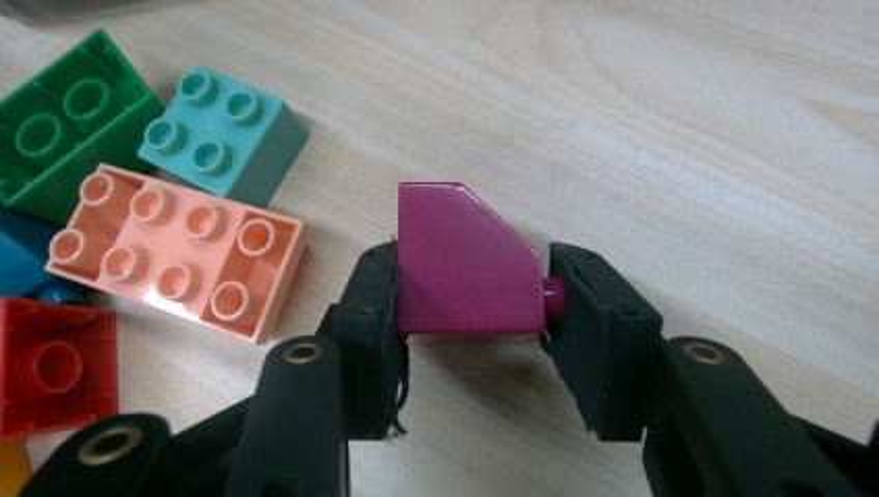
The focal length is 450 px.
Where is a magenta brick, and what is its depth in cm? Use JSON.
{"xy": [467, 257], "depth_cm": 9.0}
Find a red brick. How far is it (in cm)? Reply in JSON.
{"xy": [50, 363], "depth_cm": 11.3}
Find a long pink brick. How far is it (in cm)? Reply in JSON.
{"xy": [177, 249], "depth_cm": 11.4}
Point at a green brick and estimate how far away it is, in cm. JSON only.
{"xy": [65, 117], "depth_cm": 13.4}
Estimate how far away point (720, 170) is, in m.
0.124
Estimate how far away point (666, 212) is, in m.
0.122
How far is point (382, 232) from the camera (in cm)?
13.0
